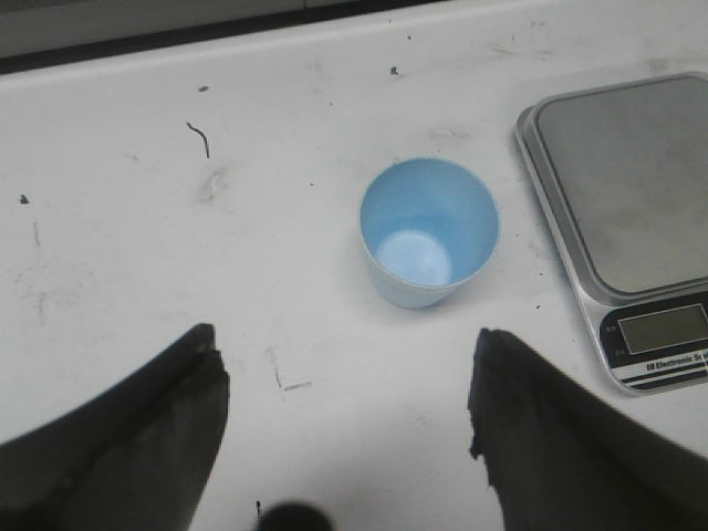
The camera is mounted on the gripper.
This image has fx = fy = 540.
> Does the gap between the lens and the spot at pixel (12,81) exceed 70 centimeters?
No
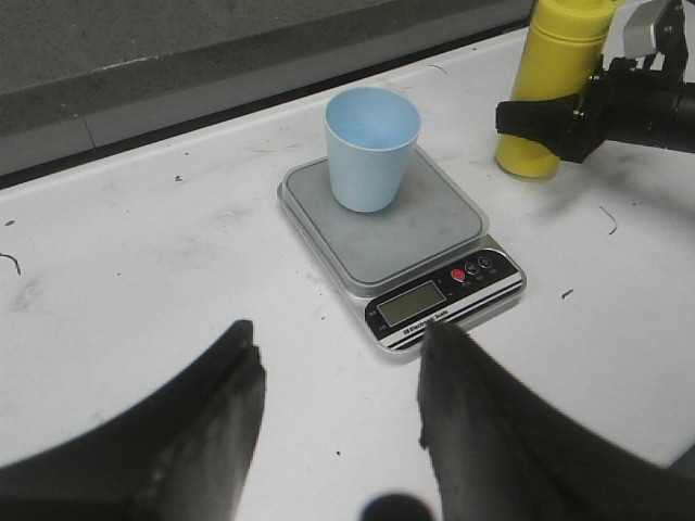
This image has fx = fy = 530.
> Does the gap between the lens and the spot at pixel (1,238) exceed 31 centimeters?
Yes
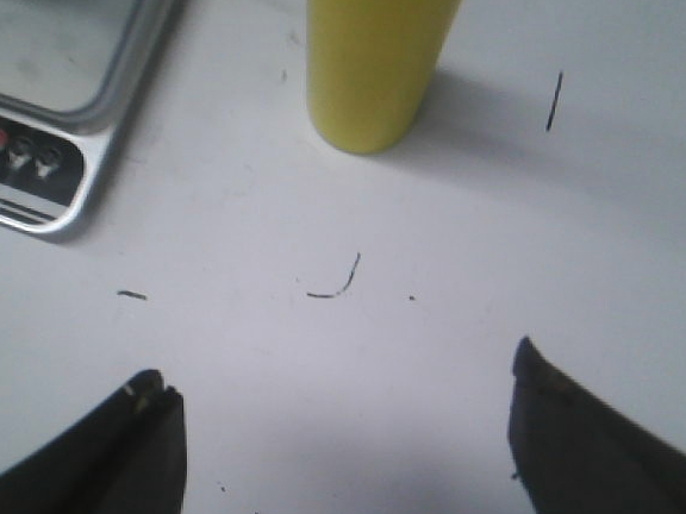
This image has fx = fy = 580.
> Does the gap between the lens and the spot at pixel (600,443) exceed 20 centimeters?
No
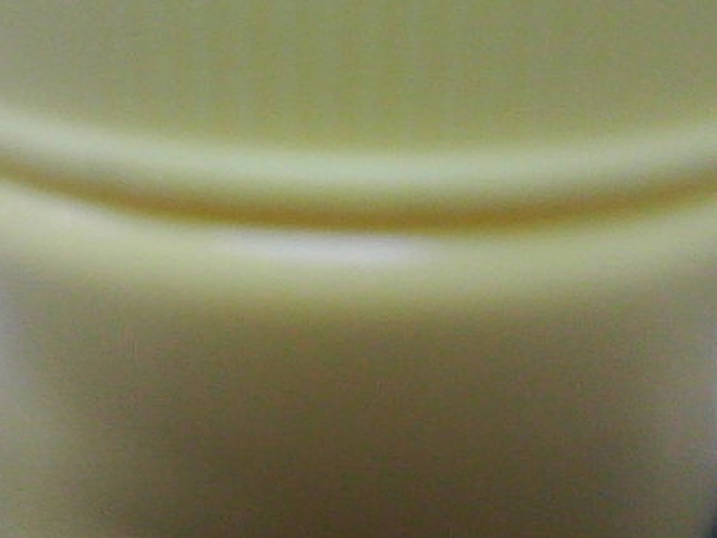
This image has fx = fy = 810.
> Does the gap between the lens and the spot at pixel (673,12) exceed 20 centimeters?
No
